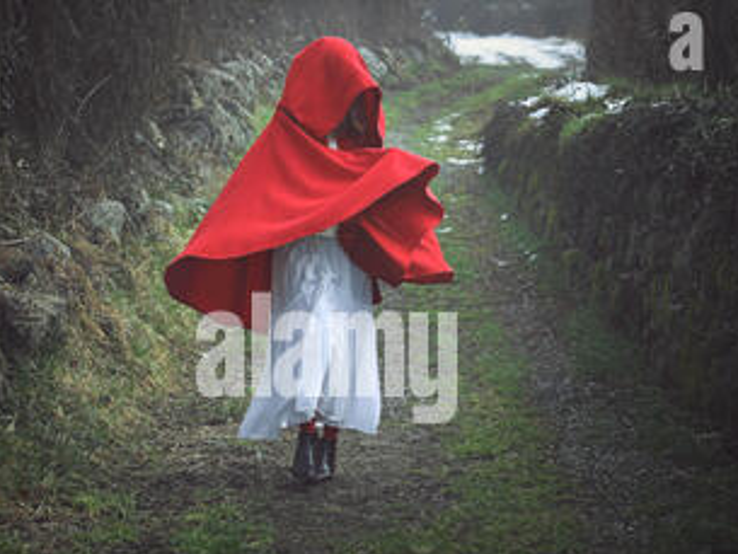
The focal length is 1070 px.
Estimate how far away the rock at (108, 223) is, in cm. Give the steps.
Edges: (107, 198), (107, 241)
Actual size ≈ 32.9 cm
Apparent size = 241 − 198 = 43 px
Distance = focal length × actual size ÷ apparent size = 1070 × 32.9 ÷ 43 = 818.7 cm
